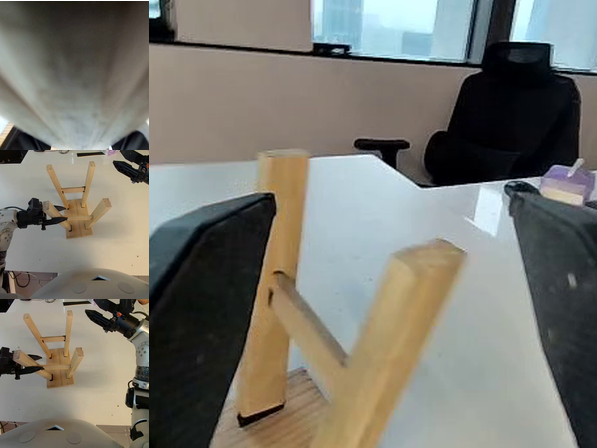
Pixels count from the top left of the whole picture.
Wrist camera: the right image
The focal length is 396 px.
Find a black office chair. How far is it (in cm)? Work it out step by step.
Pixel: (508, 127)
Endpoints: (452, 116), (581, 102)
Apparent size = √((581 − 452)² + (116 − 102)²) = 130 px
Physical size ≈ 51.0 cm
Depth = focal length × physical size ÷ apparent size = 396 × 51.0 ÷ 130 = 155.4 cm
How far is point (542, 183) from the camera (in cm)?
89.7
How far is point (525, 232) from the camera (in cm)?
9.4
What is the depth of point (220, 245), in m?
0.074
